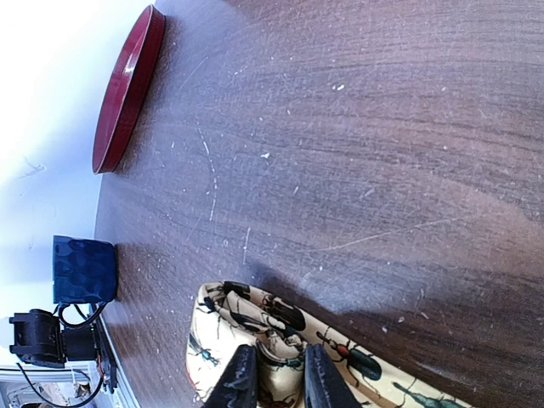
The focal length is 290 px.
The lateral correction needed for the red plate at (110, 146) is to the left.
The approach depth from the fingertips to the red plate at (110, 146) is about 27.4 cm.
